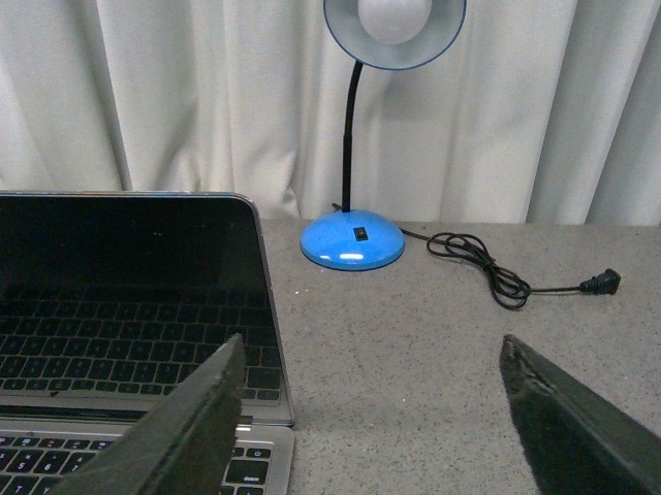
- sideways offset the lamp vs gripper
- From here, 0.040 meters to the right.
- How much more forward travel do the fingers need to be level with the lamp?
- Something like 0.319 meters.
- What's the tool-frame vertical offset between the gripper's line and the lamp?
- It's 0.056 meters up.
